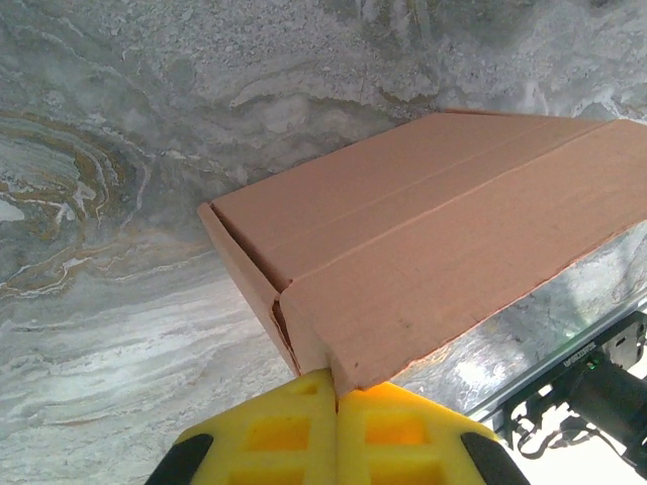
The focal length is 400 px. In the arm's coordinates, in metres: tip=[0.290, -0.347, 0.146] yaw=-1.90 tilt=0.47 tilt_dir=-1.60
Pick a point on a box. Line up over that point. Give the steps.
Box: at (435, 232)
Going straight down, the gripper lands at: (306, 354)
Gap right in the image ≈ 0.039 m
Gap up in the image ≈ 0.030 m
Image right, in the arm's axes = (cos(yaw), sin(yaw)) = (cos(-1.90), sin(-1.90)) = (-0.323, -0.946)
Image up, in the arm's axes = (-sin(yaw), cos(yaw)) = (0.946, -0.323)
Move = gap right × image right + gap up × image up = 0.039 × (-0.323, -0.946) + 0.030 × (0.946, -0.323) = (0.016, -0.047) m
Goal = tip + move = (0.290, -0.347) + (0.016, -0.047) = (0.306, -0.394) m
Distance to move = √(0.016² + (-0.047)²) = 0.050 m
Already lined up (within 0.02 m)? 0.050 ≥ 0.02, so no
